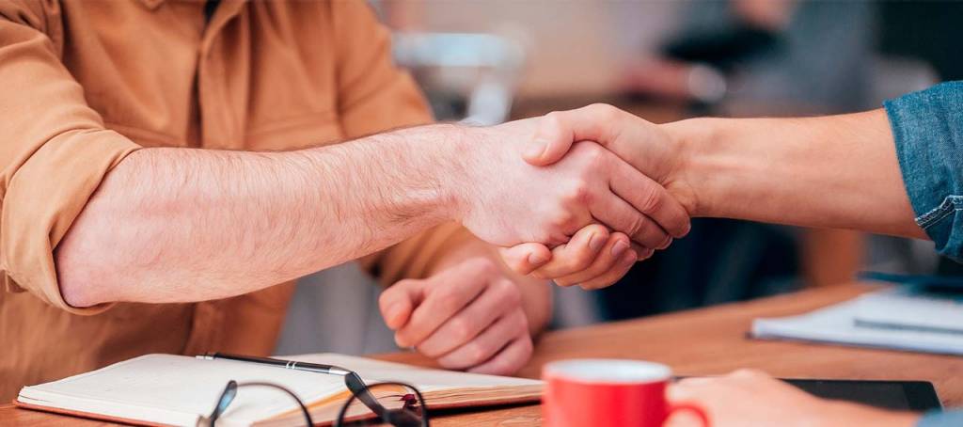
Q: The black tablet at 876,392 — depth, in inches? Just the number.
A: 39.3
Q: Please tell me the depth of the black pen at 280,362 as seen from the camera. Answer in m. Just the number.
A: 1.016
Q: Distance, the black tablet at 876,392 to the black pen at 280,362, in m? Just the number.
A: 0.383
